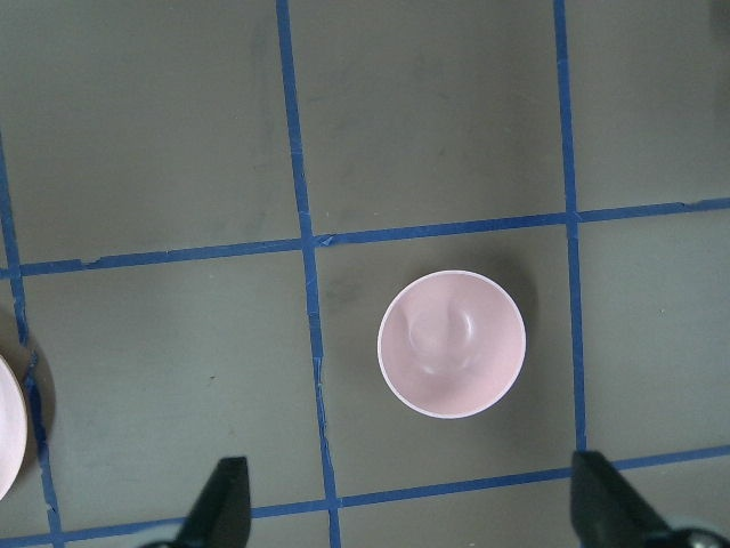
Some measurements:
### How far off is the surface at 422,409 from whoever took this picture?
42.2 cm

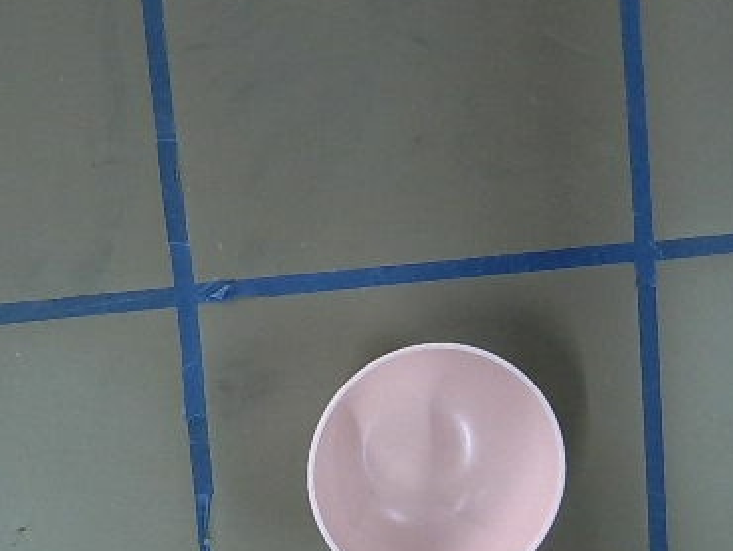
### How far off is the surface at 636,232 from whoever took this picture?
48.4 cm

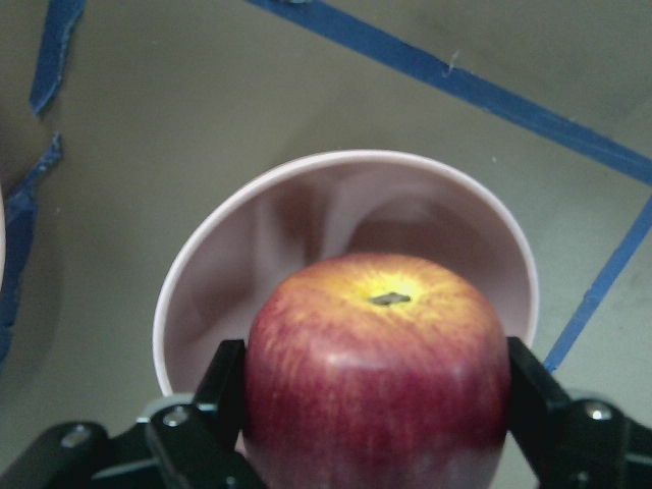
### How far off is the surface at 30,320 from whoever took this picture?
18.4 cm

